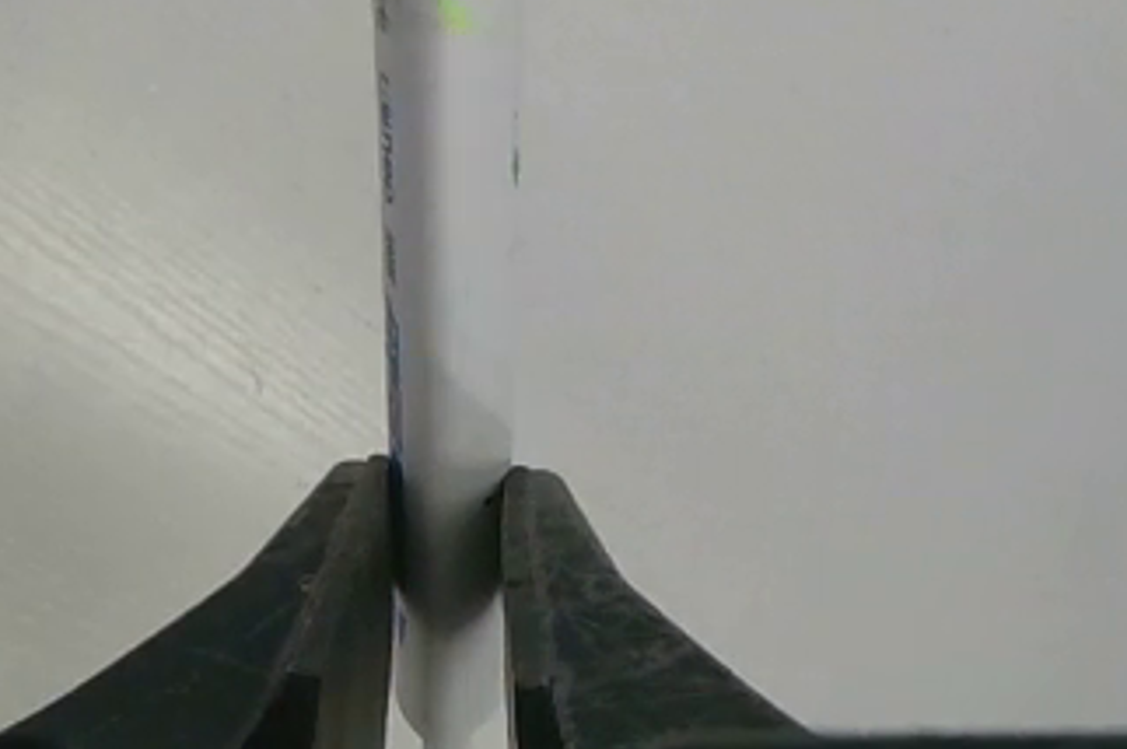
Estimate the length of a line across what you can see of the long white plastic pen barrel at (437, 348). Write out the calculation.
True size ≈ 1.2 cm
Opposite edges: (386, 348), (512, 348)
Apparent size = 512 - 386 = 126 px
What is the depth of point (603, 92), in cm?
37.8
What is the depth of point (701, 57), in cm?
39.6
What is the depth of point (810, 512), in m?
0.46
